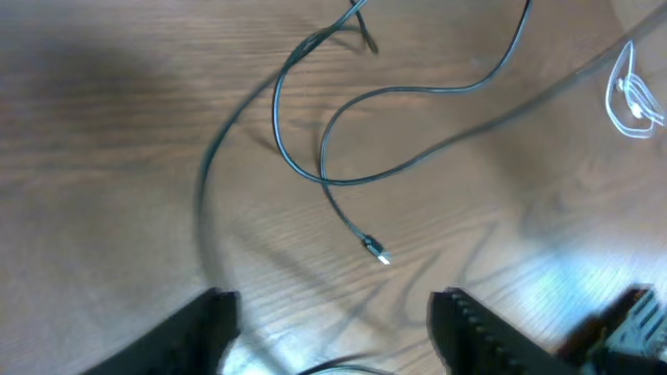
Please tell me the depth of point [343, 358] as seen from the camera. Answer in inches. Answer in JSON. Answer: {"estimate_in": 12.8}
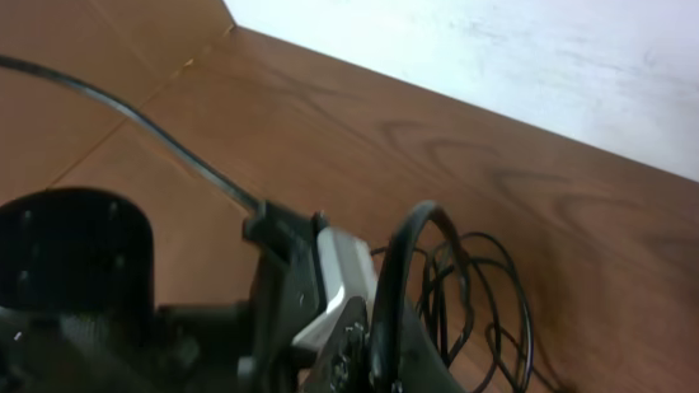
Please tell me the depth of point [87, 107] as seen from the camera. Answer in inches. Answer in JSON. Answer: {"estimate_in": 32.4}
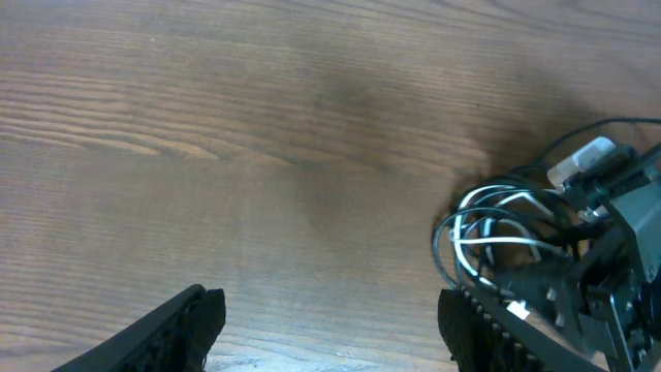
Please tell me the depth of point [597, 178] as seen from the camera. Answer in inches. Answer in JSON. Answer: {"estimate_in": 7.7}
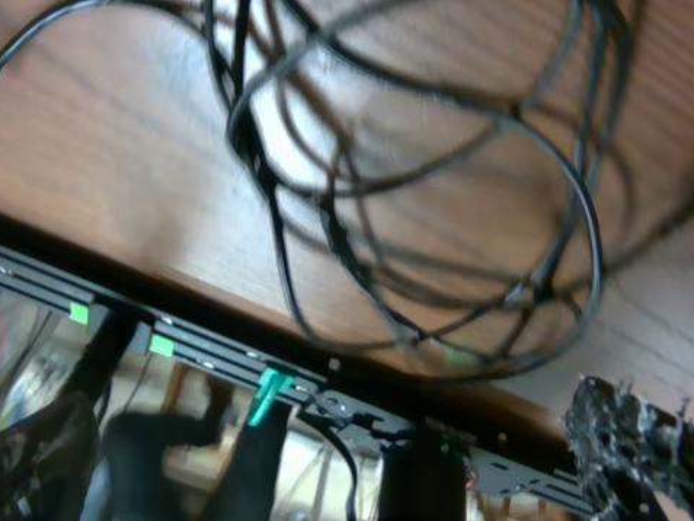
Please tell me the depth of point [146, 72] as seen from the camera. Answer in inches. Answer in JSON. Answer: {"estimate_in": 8.2}
